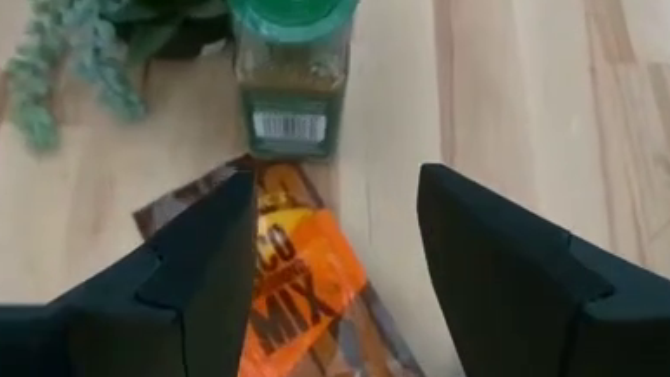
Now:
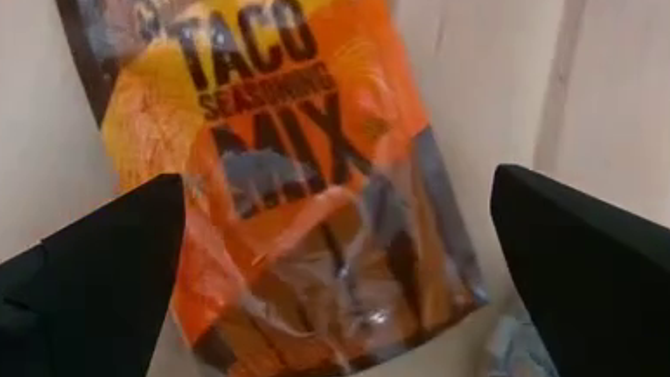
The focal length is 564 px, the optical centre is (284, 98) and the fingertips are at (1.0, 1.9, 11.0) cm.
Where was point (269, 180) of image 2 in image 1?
[278, 331]
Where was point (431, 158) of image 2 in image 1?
[371, 298]
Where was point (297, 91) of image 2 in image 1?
[288, 278]
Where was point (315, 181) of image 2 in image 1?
[303, 326]
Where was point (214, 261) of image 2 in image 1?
out of view
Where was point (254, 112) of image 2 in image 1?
[266, 295]
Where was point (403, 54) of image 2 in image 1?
[346, 242]
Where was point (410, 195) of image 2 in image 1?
[359, 323]
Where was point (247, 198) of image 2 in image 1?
[268, 344]
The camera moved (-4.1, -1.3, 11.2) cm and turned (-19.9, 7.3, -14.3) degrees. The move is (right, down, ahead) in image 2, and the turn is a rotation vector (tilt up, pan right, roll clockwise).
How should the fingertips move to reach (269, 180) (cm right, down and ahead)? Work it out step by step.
Match in image 1: (278, 331)
Lens distortion: small
Without the rotation = (278, 331) rotated by (19.9, -7.3, 14.3) degrees = (178, 110)
Shift in x = 178 - 269 = -91 px
Pixels from centre = 178 - 284 = -106 px
Depth = (focal length * move right - pixels from centre * move ahead) / shift = (564 * (-4.1) - (-106) * 11.2) / (-91) = (-2312.4 - (-1187.2)) / (-91) = -1125.2 / (-91) = 12.4 cm
Right of the camera = (x - centre x) * depth / focal length = (269 - 284) * 12.4 / 564 = -0.3 cm
Down from the camera = (y - centre y) * depth / focal length = (180 - 98) * 12.4 / 564 = 1.8 cm
Offset = (right, down, depth) - fingertips = (-0.3, 1.8, 12.4) - (1.0, 1.9, 11.0) = (-1.3, -0.1, 1.4) cm
Between the fingers? maybe
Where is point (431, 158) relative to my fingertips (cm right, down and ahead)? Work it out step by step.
Match in image 1: (371, 298)
Lens distortion: small
Without the rotation = (371, 298) rotated by (19.9, -7.3, 14.3) degrees = (271, 101)
Shift in x = 271 - 431 = -160 px
Pixels from centre = 271 - 284 = -13 px
Depth = (focal length * move right - pixels from centre * move ahead) / shift = (564 * (-4.1) - (-13) * 11.2) / (-160) = (-2312.4 - (-145.6)) / (-160) = -2166.8 / (-160) = 13.5 cm
Right of the camera = (x - centre x) * depth / focal length = (431 - 284) * 13.5 / 564 = 3.5 cm
Down from the camera = (y - centre y) * depth / focal length = (158 - 98) * 13.5 / 564 = 1.4 cm
Offset = (right, down, depth) - fingertips = (3.5, 1.4, 13.5) - (1.0, 1.9, 11.0) = (2.5, -0.5, 2.5) cm
Between the fingers? no
